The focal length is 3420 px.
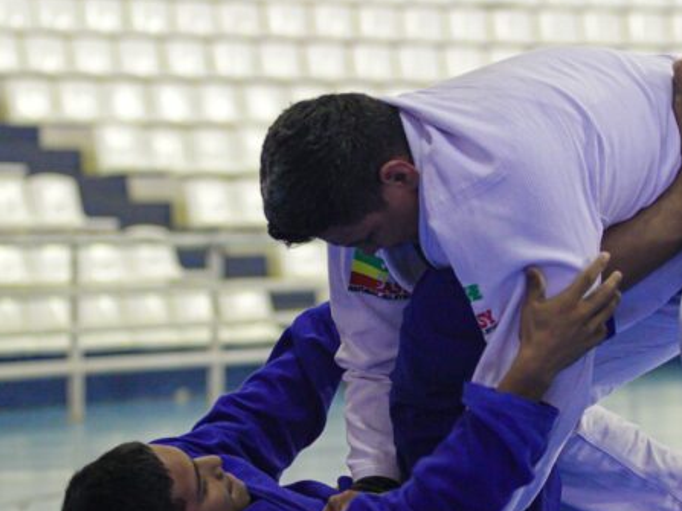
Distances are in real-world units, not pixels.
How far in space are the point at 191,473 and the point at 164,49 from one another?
14.8 metres

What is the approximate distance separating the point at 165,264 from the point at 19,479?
273 inches

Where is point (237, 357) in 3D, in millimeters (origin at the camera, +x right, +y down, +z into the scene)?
(-456, 449, 15020)

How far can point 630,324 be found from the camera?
4.56 m

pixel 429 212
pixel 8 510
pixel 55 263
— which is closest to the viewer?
pixel 429 212

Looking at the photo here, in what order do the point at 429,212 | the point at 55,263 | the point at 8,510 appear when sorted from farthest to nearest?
the point at 55,263 > the point at 8,510 > the point at 429,212

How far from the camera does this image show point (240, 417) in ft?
15.4

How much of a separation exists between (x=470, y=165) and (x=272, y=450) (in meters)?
1.05

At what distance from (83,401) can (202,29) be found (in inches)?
171

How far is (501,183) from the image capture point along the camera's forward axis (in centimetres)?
371

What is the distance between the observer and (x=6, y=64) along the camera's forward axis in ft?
58.2

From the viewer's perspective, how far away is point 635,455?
4.76 m

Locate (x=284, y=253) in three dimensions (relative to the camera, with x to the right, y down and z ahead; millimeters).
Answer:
(-295, -8, 17890)

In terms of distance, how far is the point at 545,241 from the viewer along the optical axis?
147 inches

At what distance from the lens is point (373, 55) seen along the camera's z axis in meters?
19.7

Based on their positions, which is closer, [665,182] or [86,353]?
[665,182]

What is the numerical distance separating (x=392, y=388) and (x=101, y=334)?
38.8ft

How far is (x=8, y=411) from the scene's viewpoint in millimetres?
15990

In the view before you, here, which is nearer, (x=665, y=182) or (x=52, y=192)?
(x=665, y=182)

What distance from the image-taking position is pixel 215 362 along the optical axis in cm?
1463

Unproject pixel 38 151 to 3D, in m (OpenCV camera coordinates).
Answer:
(-1.55, -0.53, 17.57)

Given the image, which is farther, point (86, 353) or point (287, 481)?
point (86, 353)

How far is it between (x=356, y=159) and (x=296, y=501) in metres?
0.67
